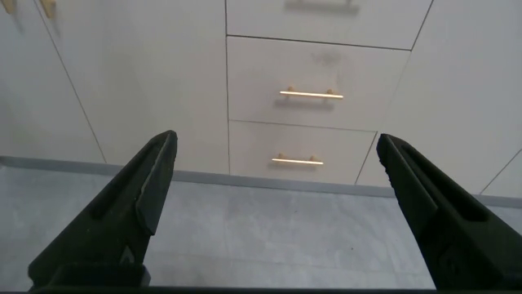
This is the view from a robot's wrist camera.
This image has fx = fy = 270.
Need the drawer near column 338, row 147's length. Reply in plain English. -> 35.5 cm or so.
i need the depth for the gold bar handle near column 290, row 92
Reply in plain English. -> Close to 57.1 cm.
